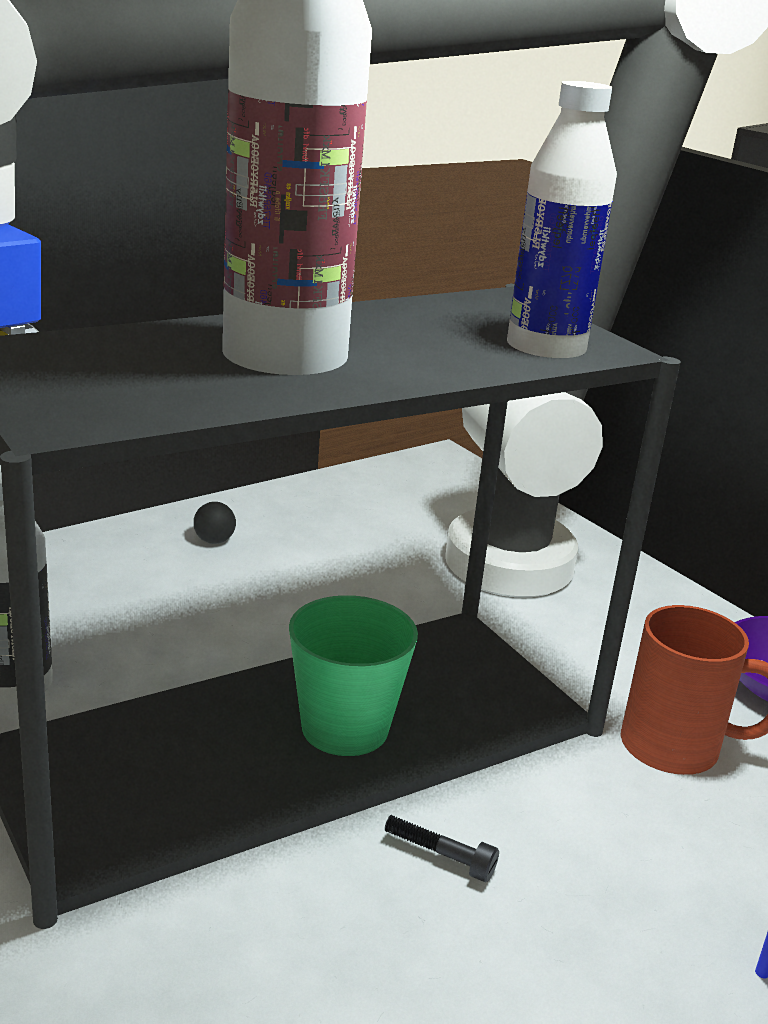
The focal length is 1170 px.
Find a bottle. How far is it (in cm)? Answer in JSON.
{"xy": [564, 228], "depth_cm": 70.9}
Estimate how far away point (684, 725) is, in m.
0.84
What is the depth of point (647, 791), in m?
0.84
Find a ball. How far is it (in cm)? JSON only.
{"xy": [214, 522], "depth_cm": 108.3}
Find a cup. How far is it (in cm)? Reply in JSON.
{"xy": [349, 691], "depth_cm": 79.1}
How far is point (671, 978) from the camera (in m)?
0.69
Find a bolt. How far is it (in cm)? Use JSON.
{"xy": [448, 847], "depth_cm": 75.0}
